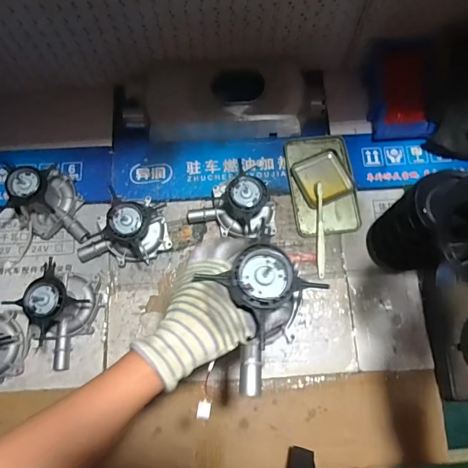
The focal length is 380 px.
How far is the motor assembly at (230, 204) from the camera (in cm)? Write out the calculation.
Edge pixels: (242, 167), (187, 223)
Real span ≈ 13.7 cm
Apparent span = √((242 − 187)² + (223 − 167)²) = 78 px
Distance = focal length × real span / apparent span = 380 × 13.7 / 78 = 66.7 cm
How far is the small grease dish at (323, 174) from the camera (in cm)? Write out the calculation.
Edge pixels: (299, 191), (346, 169)
Real span ≈ 9.8 cm
Apparent span = √((346 − 299)² + (191 − 169)²) = 52 px
Distance = focal length × real span / apparent span = 380 × 9.8 / 52 = 71.6 cm
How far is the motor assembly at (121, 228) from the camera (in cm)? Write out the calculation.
Edge pixels: (79, 248), (172, 248)
Real span ≈ 15.7 cm
Apparent span = 172 − 79 = 93 px
Distance = focal length × real span / apparent span = 380 × 15.7 / 93 = 64.2 cm
